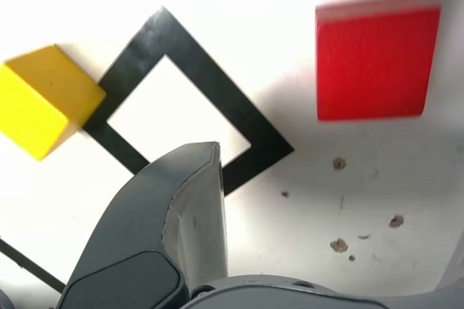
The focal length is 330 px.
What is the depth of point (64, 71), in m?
0.182
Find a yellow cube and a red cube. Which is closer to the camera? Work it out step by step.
Yellow cube: at (41, 99), depth ≈ 16.2 cm
Red cube: at (377, 60), depth ≈ 12.4 cm
Compare the depths: 12.4 < 16.2
Answer: red cube
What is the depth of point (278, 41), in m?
0.162
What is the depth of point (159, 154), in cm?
21.6
